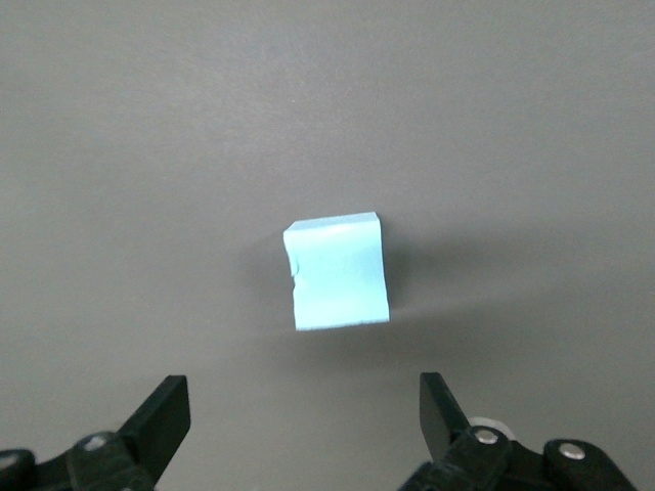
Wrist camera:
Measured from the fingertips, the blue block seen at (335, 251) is 9.0 cm away.
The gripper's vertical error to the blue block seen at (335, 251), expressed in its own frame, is 5.6 cm up.
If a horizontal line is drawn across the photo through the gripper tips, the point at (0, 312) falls above it.
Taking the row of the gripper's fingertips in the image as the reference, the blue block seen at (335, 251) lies above it.
